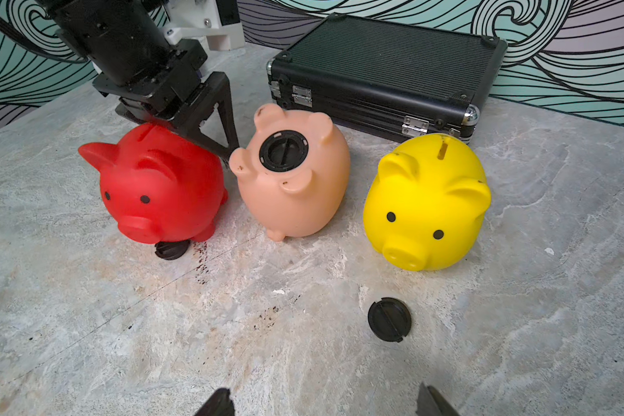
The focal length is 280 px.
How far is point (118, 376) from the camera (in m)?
0.235
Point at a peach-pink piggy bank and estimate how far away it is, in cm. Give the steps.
Location: (290, 169)
Edge pixels: (260, 222), (324, 114)
Span in the image = √((324 - 260)² + (222 - 114)²) = 126 px
Actual span ≈ 10.7 cm
Distance from the camera = focal length · actual span / span in the image = 280 · 10.7 / 126 = 23.8 cm
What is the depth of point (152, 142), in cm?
25.4
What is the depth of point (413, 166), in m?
0.209
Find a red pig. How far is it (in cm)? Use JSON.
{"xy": [162, 183], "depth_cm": 25.0}
